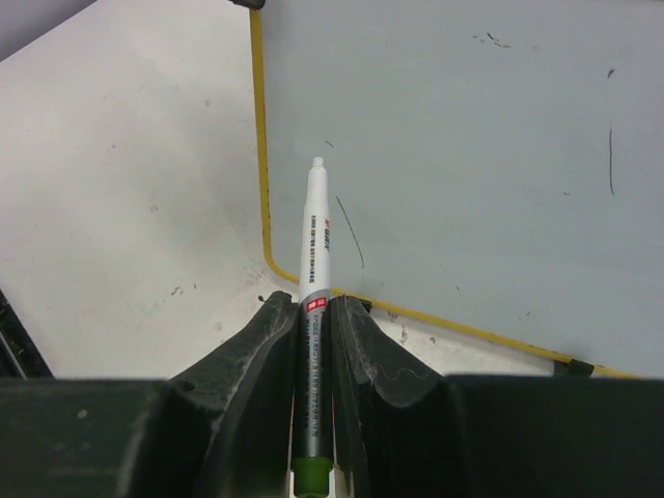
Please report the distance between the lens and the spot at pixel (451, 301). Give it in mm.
295 millimetres
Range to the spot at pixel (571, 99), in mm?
199 millimetres
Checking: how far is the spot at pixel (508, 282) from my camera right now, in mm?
271 millimetres
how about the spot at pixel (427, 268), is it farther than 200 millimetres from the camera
Yep
